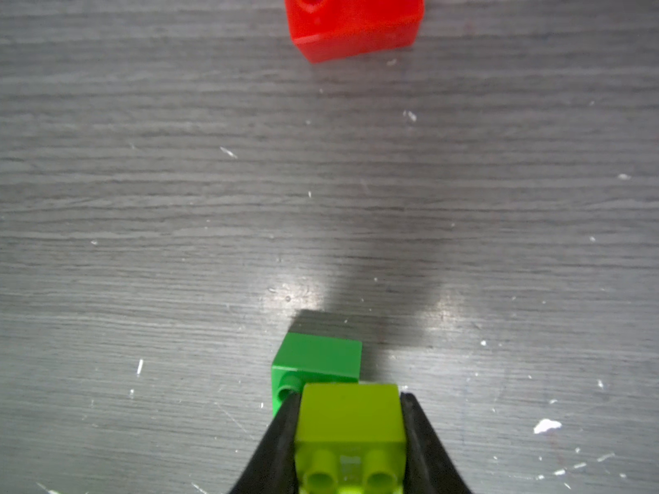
Say whether the arm needs to shift left or right to align with the green brick seen at 318,357.
Answer:
Left.
Quick one: fingertip distance to the yellow-green brick seen at 349,417?
Answer:
1.7 cm.
Give the up/down error between the gripper's forward axis and the green brick seen at 318,357, measured in the wrist camera view.
Answer:
Up 0.8 cm.
